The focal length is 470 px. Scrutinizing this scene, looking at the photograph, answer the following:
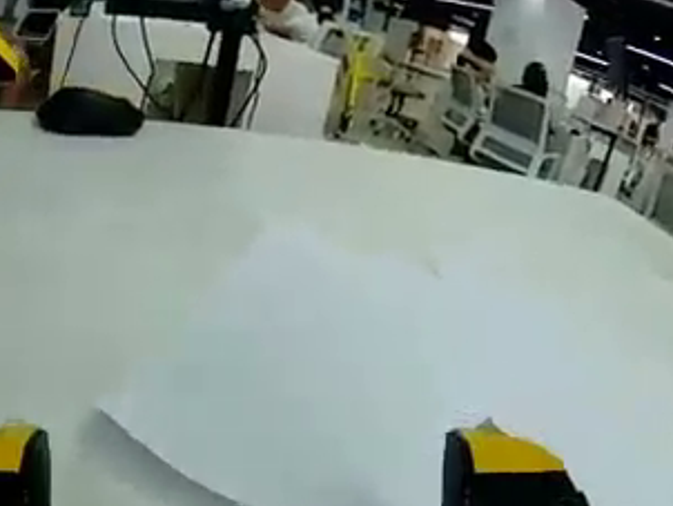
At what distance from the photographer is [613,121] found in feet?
9.838

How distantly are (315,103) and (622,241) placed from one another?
1.631 meters

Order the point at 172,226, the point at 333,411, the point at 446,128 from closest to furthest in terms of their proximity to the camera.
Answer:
1. the point at 333,411
2. the point at 172,226
3. the point at 446,128

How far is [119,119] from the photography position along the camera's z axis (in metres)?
0.367

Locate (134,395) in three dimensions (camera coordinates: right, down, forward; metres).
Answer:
(-0.070, 0.053, 0.152)

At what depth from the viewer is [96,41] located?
4.203ft

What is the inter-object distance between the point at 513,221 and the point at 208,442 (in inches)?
16.98

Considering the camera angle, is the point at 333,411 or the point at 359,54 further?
the point at 359,54

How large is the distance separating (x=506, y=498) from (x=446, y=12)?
5755 mm

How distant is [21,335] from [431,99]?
4.755 meters

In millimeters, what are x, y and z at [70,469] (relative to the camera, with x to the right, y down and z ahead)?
(-78, 69, 116)

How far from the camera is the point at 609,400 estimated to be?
24.3 cm

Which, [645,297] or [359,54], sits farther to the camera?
[359,54]

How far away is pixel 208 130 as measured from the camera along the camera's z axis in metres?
0.456

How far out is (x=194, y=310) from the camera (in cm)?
20.7

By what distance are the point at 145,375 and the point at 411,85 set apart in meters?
4.786

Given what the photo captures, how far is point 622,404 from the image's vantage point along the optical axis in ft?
0.793

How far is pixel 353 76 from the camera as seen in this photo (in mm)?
2226

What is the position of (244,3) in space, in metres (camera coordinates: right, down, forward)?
(-0.105, -0.313, 0.520)

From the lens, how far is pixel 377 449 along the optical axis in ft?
0.553

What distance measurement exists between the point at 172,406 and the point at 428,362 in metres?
0.127

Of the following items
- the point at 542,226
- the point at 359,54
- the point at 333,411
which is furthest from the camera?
the point at 359,54

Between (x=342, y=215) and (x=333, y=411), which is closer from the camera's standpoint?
(x=333, y=411)
